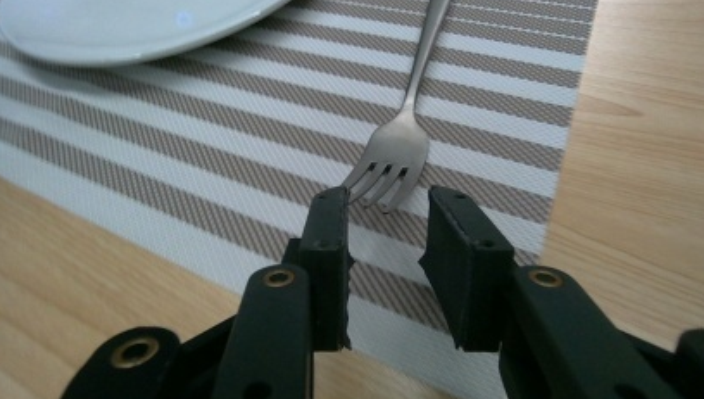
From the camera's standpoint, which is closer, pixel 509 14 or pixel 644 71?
pixel 644 71

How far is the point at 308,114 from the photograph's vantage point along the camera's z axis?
0.162 metres

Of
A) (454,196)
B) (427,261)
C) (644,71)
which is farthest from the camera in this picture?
(644,71)

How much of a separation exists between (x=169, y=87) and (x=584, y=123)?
0.185 metres

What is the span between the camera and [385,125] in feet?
0.494

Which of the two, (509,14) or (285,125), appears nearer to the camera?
(285,125)

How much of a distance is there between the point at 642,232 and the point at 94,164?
0.688 ft

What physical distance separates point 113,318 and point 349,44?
15.2 centimetres

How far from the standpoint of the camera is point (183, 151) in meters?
0.159

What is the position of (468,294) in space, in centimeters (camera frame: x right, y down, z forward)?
(2.3, 1.9, 7.3)

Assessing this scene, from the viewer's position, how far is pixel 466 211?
0.278ft

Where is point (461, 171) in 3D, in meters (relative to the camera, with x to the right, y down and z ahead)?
(0.040, -0.010, 0.137)

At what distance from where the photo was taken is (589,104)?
147mm

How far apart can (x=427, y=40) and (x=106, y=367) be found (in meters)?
0.169

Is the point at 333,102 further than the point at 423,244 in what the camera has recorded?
Yes

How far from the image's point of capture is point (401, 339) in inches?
4.29

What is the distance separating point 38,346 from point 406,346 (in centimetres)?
11.8

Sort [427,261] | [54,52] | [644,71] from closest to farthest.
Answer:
[427,261]
[644,71]
[54,52]

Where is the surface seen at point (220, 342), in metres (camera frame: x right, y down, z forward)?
(-0.023, 0.025, 0.066)

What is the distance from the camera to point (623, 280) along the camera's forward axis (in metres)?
0.110

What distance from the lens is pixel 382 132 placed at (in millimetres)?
148

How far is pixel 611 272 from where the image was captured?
11.2cm

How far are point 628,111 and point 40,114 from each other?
0.866 ft
